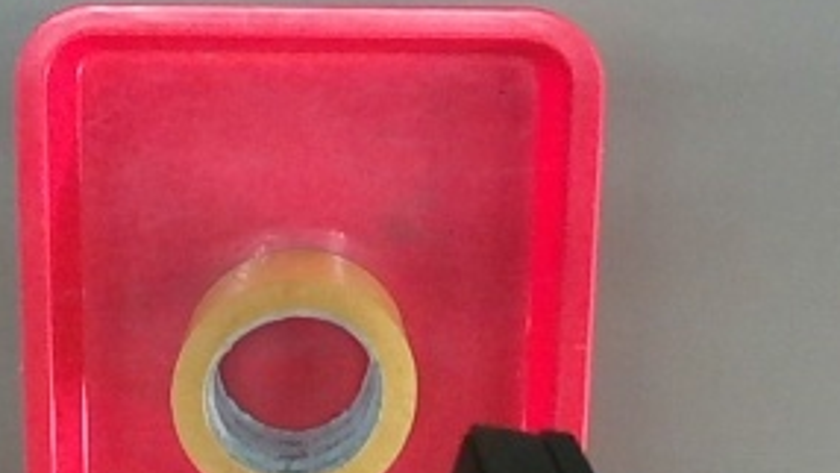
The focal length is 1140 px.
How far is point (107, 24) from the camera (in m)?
0.52
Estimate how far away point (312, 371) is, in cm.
56.5
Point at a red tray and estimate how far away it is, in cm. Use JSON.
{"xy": [421, 145], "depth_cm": 54.8}
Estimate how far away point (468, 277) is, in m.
0.56
